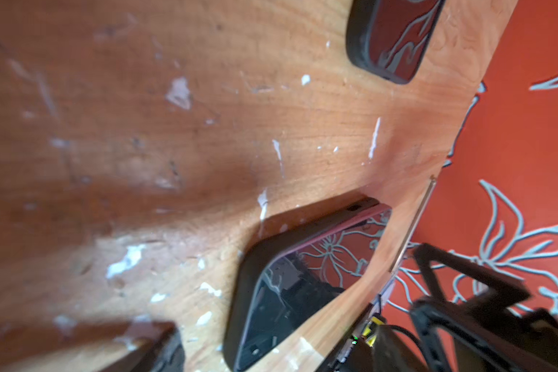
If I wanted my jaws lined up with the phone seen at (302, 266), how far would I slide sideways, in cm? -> right 1.6 cm
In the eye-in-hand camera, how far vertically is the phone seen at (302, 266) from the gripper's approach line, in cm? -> up 0.3 cm
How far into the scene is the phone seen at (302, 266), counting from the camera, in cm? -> 12.6 cm
